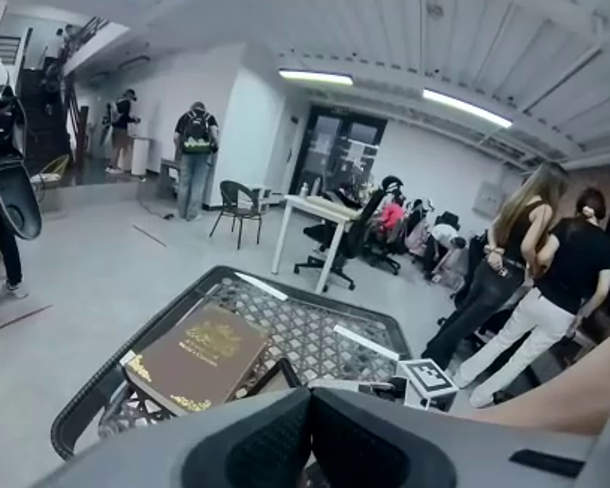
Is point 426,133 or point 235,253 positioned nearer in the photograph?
point 235,253

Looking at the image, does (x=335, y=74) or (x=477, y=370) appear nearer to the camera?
(x=477, y=370)

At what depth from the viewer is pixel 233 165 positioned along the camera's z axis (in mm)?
3671

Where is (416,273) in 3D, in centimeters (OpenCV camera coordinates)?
(191.9, 46.7, 361.1)

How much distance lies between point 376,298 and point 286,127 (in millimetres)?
3868

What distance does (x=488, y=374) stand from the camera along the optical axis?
1.534 meters

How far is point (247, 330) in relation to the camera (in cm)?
39.3

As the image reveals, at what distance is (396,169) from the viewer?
14.058ft

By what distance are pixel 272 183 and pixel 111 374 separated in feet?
15.786

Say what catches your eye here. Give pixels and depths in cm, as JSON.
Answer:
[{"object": "book", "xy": [204, 348], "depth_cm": 32.3}]

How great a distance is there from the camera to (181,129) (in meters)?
2.579

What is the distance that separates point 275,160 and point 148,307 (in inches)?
157.75

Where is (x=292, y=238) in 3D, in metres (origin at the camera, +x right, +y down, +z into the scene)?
(-0.181, -0.077, 3.201)

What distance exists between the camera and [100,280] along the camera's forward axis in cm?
131.8

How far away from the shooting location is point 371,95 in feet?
11.778

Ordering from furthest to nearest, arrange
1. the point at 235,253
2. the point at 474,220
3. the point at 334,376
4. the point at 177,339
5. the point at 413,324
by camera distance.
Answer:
the point at 474,220
the point at 235,253
the point at 413,324
the point at 334,376
the point at 177,339

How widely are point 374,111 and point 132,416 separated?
5003 millimetres

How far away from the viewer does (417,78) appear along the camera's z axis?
2.654 m
